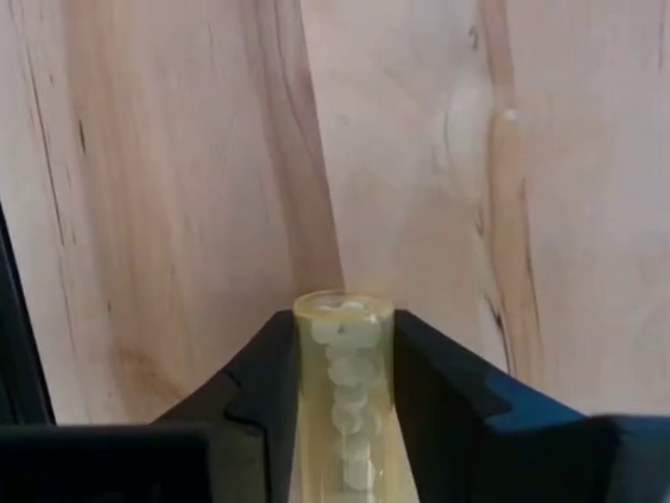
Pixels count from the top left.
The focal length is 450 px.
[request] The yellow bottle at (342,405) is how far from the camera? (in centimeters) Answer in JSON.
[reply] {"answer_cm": 9.5}
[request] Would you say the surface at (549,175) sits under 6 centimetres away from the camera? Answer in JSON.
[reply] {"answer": false}
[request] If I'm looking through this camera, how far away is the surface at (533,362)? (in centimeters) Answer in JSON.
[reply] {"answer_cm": 10.8}
